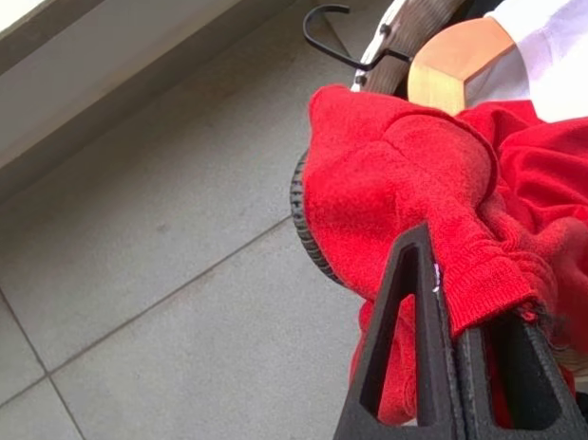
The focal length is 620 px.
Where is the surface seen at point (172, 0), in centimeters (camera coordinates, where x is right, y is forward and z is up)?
(-12.5, 70.0, 23.2)

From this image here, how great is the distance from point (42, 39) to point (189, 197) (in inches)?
10.76

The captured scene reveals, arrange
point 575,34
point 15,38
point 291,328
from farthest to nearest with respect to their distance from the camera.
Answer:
point 291,328 → point 15,38 → point 575,34

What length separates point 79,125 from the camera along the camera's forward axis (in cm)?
84.3

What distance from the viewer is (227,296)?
0.839 meters

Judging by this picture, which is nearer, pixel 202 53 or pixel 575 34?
pixel 575 34

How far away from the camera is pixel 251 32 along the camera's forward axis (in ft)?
2.771

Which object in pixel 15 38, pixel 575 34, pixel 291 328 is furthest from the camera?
pixel 291 328

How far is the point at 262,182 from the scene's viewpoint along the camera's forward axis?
2.735 feet

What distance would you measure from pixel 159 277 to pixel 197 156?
171mm

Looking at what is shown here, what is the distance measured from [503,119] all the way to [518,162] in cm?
5.1

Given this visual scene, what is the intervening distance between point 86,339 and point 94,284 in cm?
7.9

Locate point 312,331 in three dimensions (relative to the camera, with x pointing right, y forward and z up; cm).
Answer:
(2.4, 80.4, -14.6)

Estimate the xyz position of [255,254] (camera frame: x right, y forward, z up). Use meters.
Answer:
(-0.049, 0.832, -0.047)

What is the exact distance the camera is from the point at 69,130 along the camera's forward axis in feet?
2.753

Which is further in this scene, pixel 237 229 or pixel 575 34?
pixel 237 229

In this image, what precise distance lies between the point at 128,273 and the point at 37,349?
6.90 inches

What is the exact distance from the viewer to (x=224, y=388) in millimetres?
833

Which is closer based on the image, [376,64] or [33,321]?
[376,64]

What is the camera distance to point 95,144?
898 mm

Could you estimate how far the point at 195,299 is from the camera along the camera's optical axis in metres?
0.851

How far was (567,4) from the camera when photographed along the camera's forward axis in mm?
417

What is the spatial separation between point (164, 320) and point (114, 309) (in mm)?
74
